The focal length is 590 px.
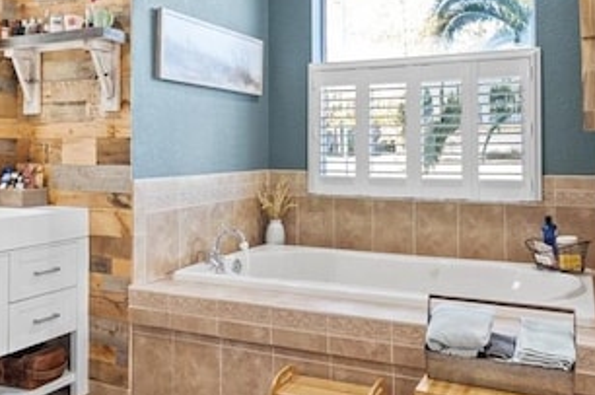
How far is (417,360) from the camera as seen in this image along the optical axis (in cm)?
220

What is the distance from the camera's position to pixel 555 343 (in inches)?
73.9

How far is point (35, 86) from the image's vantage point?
307 cm

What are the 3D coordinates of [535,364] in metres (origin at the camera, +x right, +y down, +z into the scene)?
(0.74, 0.52, 1.83)

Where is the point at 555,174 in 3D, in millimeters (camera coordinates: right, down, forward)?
(1402, -129, 3145)

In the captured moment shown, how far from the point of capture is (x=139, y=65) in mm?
2873

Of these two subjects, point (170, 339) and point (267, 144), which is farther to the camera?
point (267, 144)

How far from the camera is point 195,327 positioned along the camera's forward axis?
2675 millimetres

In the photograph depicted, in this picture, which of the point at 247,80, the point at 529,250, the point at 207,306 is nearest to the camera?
the point at 207,306

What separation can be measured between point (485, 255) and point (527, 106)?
86 centimetres

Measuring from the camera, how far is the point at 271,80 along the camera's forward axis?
395 cm

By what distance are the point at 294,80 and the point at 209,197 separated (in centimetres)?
103

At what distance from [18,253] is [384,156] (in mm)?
2015

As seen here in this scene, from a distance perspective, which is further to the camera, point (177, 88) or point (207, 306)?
point (177, 88)

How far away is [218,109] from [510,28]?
1.76 m

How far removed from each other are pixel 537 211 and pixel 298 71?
1725 millimetres

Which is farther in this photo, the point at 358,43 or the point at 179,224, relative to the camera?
the point at 358,43

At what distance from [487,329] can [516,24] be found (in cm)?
210

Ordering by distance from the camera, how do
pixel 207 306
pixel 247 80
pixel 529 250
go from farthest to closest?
pixel 247 80 → pixel 529 250 → pixel 207 306

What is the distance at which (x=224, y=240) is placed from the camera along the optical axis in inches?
140

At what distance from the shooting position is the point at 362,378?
7.58 ft

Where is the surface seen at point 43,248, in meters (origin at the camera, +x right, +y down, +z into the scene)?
(-1.15, 0.23, 2.78)

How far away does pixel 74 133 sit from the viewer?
9.87 ft
